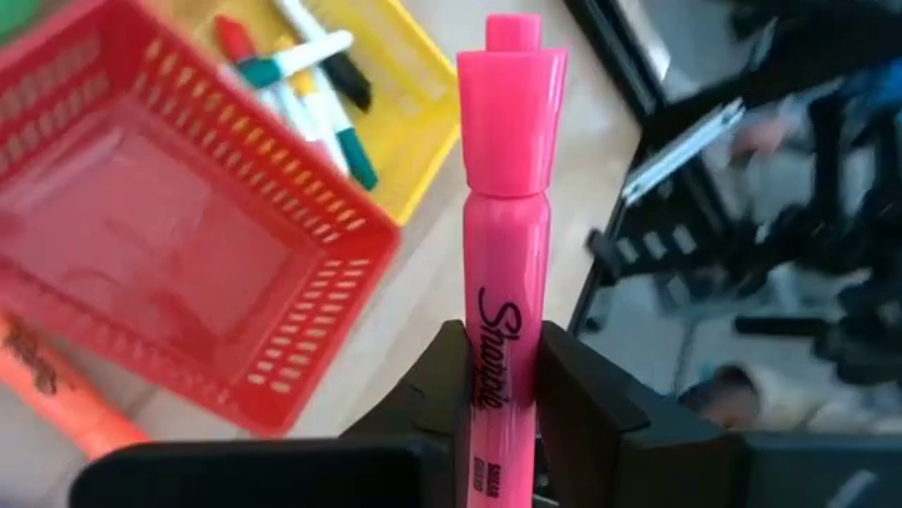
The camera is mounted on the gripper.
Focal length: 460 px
If the camera turned away from the red basket at 195,247 by mistake, from which edge of the view would the red basket at 195,247 leave, left or right? Answer: Left
Were the photo reflected across its vertical midline, where would the red basket at 195,247 end up, right or left? Answer: Right
